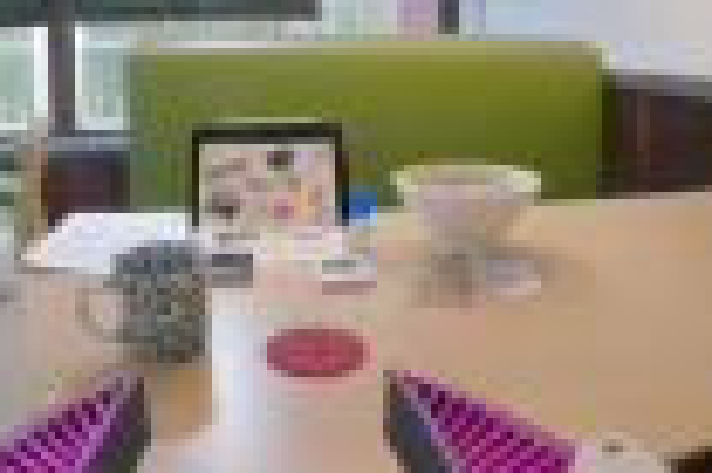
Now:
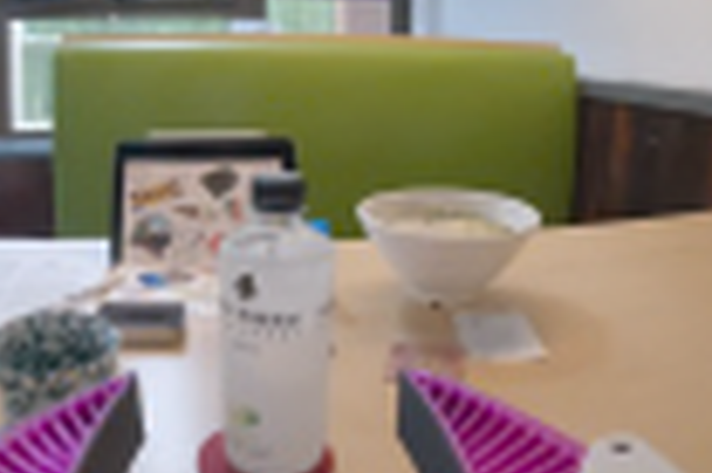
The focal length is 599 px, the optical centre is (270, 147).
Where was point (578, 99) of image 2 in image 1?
[605, 90]
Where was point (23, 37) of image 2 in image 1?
[85, 41]
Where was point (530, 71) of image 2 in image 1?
[559, 65]
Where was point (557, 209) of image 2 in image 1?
[584, 186]
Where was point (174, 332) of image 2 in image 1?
[245, 273]
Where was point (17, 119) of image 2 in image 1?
[81, 119]
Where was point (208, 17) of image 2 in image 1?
[264, 18]
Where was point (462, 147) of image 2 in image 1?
[497, 134]
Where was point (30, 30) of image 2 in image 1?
[92, 34]
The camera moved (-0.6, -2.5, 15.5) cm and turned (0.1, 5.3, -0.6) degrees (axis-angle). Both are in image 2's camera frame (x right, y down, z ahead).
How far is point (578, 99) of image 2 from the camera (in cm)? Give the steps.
In image 1: (605, 90)
Lens distortion: too large to triangulate
Estimated depth ≈ 147.1 cm
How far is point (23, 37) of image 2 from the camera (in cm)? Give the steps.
In image 1: (85, 41)
Lens distortion: too large to triangulate
Estimated depth ≈ 290.9 cm
